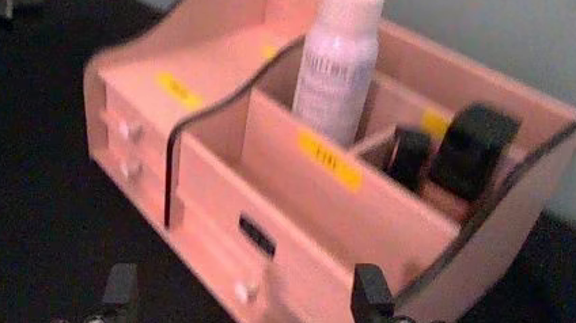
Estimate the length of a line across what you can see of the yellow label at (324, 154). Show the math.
Real size ≈ 5.0 cm
Opposite edges: (297, 133), (361, 184)
Apparent size = √((361 - 297)² + (184 - 133)²) = 82 px
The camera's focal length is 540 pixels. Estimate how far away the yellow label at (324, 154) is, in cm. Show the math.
Depth = focal length × real size / apparent size = 540 × 5.0 / 82 = 32.9 cm
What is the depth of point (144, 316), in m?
0.333
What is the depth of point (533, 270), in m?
0.381
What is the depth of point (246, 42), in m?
0.473
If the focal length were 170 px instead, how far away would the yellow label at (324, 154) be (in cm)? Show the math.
Depth = focal length × real size / apparent size = 170 × 5.0 / 82 = 10.4 cm
